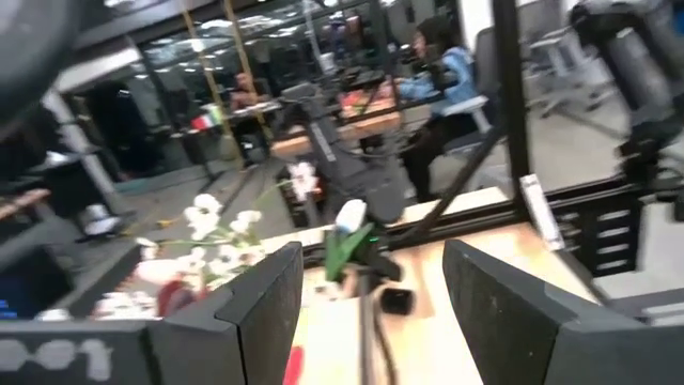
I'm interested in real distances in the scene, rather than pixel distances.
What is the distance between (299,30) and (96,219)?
328.5cm

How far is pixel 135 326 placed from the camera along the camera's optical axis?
35mm

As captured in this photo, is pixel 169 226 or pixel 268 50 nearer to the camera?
pixel 169 226

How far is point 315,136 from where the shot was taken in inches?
27.16

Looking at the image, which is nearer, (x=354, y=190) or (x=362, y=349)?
(x=362, y=349)

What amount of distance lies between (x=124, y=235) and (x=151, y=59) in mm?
2396

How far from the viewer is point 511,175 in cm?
70.3

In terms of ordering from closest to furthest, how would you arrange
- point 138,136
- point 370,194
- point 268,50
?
point 370,194 → point 268,50 → point 138,136

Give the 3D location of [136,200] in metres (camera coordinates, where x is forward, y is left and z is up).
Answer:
(4.944, 2.990, -0.069)

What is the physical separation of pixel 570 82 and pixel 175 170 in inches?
206.08

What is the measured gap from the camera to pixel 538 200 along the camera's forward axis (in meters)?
0.677

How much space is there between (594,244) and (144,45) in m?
5.334

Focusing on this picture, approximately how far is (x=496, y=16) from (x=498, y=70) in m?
0.089

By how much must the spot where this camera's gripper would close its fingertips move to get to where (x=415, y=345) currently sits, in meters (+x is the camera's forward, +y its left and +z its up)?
(0.426, -0.100, -0.214)

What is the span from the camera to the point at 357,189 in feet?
2.037

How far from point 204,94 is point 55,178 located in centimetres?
199.0

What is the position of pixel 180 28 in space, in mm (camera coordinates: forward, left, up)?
(4376, 2093, 2135)

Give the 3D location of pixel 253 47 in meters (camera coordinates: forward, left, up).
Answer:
(4.366, 1.145, 1.876)

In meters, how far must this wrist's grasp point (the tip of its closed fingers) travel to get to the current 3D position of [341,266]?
0.513

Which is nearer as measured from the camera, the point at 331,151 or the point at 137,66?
the point at 331,151

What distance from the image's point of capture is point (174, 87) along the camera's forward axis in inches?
184.23

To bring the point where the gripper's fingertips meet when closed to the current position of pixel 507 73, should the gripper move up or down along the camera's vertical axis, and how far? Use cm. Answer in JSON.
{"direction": "up", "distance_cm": 24.1}

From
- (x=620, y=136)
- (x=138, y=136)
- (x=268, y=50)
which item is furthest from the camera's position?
(x=138, y=136)

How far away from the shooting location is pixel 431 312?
58.7 cm

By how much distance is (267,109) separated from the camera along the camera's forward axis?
14.126ft

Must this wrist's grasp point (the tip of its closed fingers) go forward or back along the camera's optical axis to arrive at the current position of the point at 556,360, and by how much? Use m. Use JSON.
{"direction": "back", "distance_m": 0.051}

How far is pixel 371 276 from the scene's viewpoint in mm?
576
